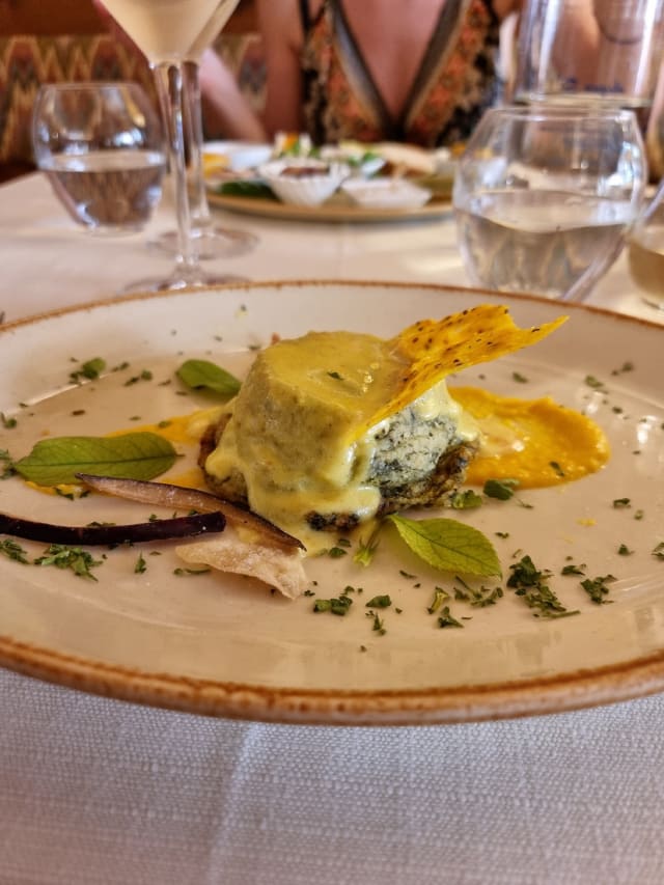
Question: Say the depth of the water glass seen at [548, 197].
Answer: 56.8 cm

Question: what is distance of the wine glass stem seen at [177, 161] to the camera
Answer: 56.9 cm

Question: Quick one: the spot at [102, 313] or the spot at [468, 626], which is farther out from the camera?
Answer: the spot at [102, 313]

Question: Give me the depth of the spot at [110, 682].
Answer: 31.7 cm

Question: What's the depth of the spot at [510, 545] in this frame?
Answer: 39.1 cm

